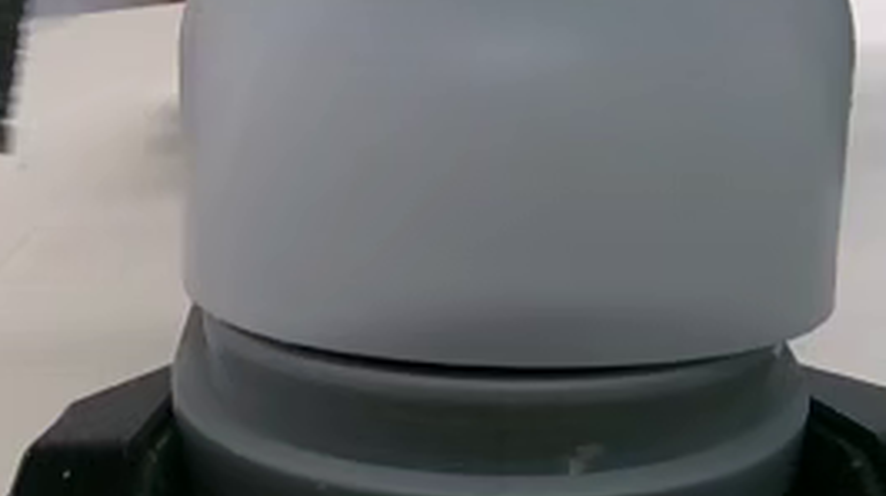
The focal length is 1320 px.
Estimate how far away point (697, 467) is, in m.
0.073
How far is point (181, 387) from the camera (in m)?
0.083
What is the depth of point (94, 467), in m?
0.077
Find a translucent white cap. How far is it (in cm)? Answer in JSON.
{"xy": [514, 91], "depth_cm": 6.8}
